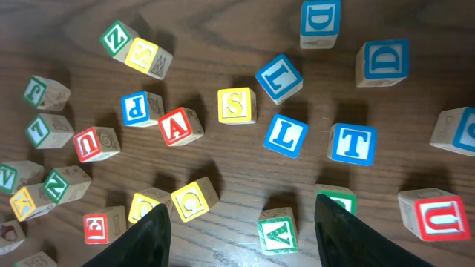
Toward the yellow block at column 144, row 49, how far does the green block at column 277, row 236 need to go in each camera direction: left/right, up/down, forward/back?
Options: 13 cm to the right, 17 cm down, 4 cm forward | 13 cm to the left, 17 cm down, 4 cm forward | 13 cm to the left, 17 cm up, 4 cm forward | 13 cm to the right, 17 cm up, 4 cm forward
13 cm to the left, 17 cm up, 4 cm forward
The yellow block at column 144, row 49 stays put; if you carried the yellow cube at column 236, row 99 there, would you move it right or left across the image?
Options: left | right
left
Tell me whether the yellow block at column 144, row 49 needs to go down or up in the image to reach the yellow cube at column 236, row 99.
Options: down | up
down
